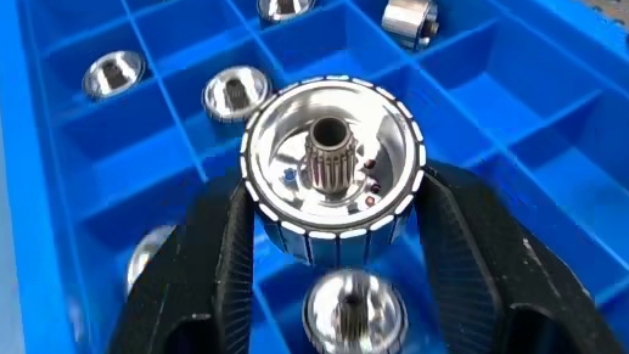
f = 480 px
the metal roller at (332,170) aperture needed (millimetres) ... 37
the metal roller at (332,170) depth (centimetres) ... 9.5
